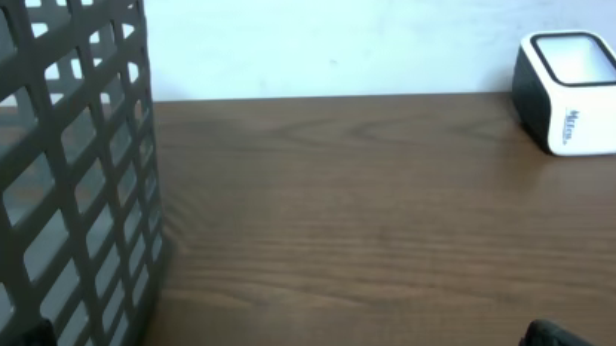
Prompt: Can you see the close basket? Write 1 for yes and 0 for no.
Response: 1

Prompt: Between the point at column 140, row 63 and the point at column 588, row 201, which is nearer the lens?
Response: The point at column 140, row 63 is in front.

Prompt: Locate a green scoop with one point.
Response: I can't tell, because I don't see any green scoop.

